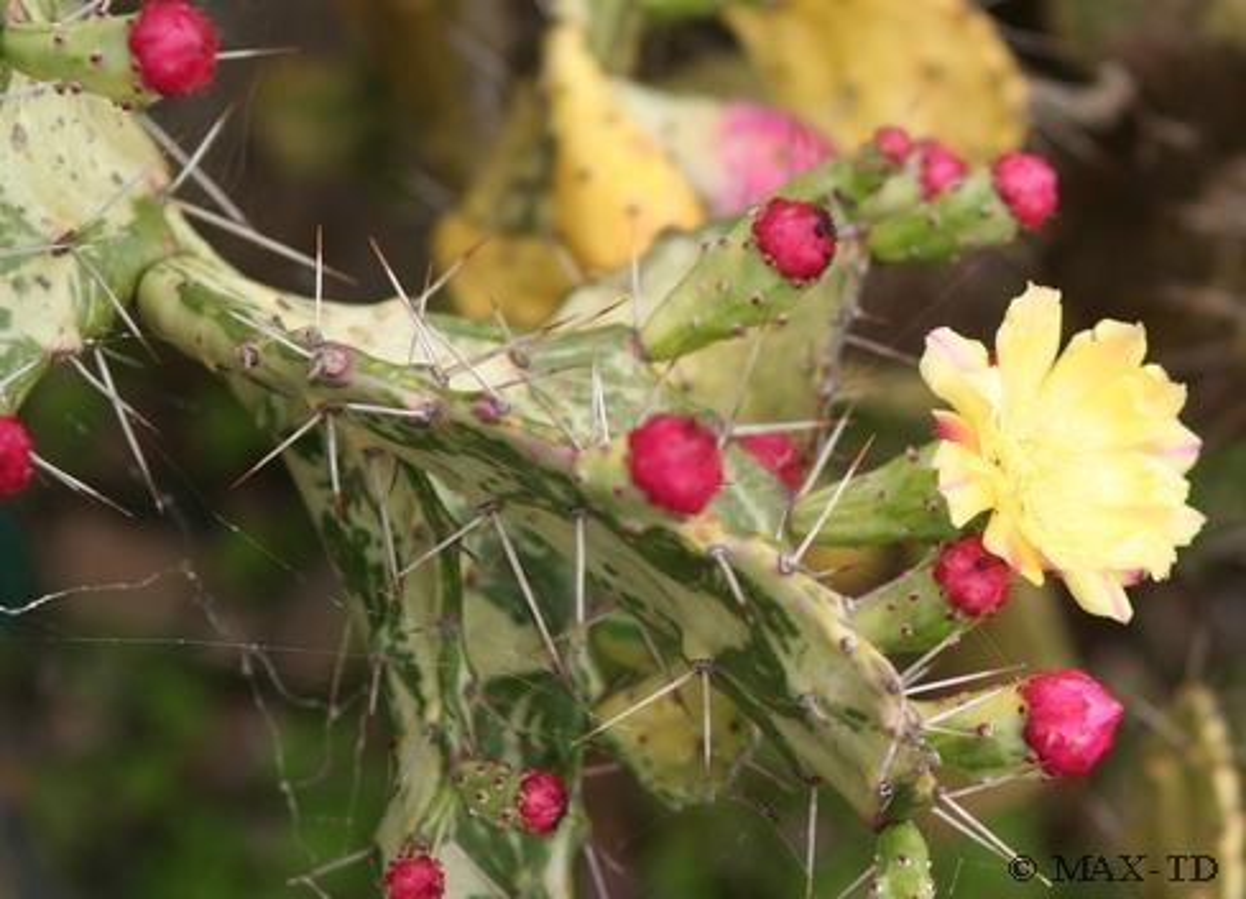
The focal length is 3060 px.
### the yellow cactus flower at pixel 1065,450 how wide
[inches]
2.2

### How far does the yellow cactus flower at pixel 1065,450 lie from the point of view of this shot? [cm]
52.9

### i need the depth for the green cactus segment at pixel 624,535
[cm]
51.4

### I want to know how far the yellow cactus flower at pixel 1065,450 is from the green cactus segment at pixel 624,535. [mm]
79

